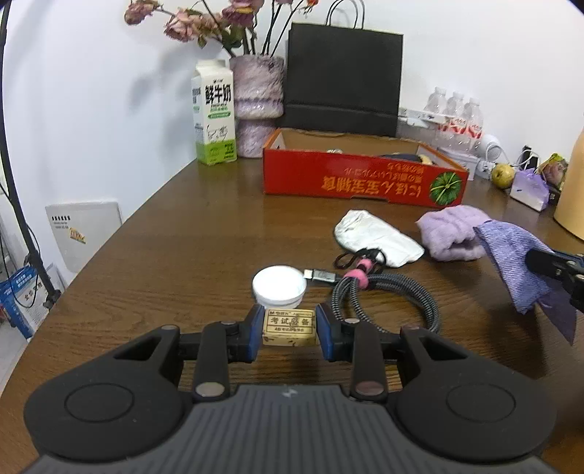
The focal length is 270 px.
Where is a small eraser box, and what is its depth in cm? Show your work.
Position in the image: (289, 327)
Edge pixels: (289, 309), (289, 346)
Size in the image = 346 − 309 = 37 px
Real size ≈ 2.0 cm
Distance from the camera = focal length × real size / size in the image = 270 × 2.0 / 37 = 14.6 cm
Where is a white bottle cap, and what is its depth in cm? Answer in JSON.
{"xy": [279, 285], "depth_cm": 20.4}
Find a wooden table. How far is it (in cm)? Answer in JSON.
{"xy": [164, 255], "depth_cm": 26.1}
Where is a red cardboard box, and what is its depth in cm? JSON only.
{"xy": [365, 179], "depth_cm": 37.6}
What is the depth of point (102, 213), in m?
0.779
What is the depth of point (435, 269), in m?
0.250
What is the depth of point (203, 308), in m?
0.202
